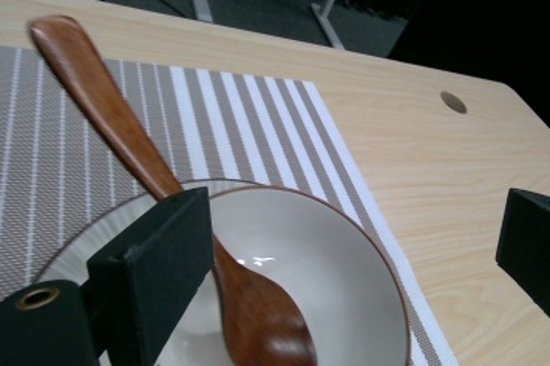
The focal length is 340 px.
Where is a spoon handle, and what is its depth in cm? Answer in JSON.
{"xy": [65, 45], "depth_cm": 11.1}
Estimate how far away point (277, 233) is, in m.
0.186
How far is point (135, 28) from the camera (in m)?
0.313
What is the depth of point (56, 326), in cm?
5.1
